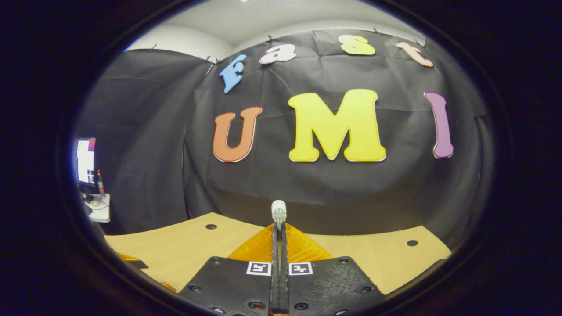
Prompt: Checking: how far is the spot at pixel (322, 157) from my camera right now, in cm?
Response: The camera is 49.6 centimeters from the spot at pixel (322, 157).

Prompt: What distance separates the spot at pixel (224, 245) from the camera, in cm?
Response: Somewhere near 40.4 centimeters.

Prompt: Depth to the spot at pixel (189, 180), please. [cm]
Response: About 78.9 centimeters.

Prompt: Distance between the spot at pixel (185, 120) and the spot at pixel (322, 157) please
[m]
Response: Best guess: 0.994 meters.

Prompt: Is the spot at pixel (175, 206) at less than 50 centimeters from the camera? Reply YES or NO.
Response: NO

